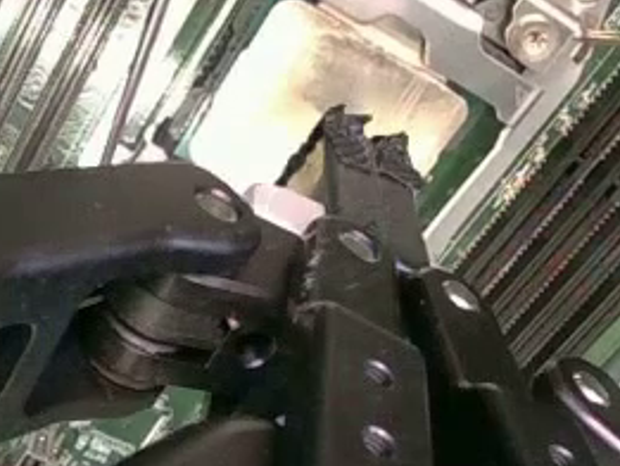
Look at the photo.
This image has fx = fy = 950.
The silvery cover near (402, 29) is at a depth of 170 millimetres.
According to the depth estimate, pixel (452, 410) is 106 millimetres from the camera.
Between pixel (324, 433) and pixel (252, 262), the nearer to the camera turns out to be pixel (324, 433).
